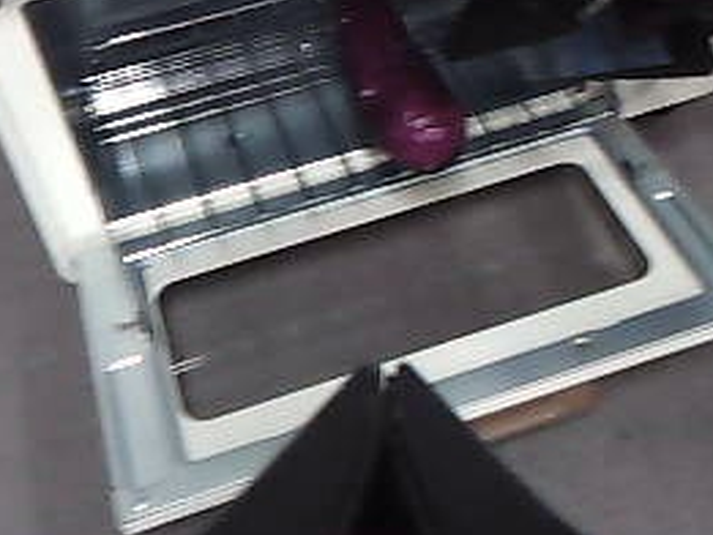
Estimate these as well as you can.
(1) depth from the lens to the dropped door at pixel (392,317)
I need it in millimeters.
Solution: 624 mm.
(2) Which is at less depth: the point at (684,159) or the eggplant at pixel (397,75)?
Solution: The eggplant at pixel (397,75).
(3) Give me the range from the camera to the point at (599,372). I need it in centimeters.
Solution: 53 cm.
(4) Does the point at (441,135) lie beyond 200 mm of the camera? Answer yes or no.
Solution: Yes.
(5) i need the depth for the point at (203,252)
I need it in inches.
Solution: 24 in.
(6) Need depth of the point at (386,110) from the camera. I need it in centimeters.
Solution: 55 cm.
